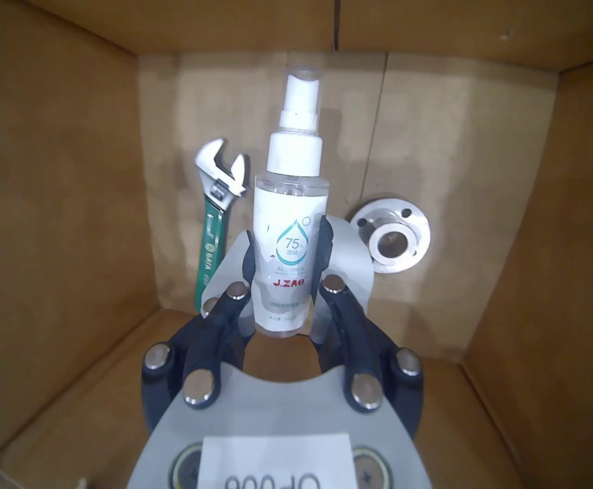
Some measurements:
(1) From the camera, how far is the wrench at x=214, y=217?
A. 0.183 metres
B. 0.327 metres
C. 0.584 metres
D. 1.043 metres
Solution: A
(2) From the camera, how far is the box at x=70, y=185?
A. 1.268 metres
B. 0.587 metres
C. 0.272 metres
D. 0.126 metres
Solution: D
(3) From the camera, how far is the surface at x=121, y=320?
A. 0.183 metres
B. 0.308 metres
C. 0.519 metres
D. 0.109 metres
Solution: A
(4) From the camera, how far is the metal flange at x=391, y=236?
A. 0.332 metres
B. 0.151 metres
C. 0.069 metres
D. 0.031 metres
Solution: B
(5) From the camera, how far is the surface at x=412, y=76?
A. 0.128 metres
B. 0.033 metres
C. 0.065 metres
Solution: A
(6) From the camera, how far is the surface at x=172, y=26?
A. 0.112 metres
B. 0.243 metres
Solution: A
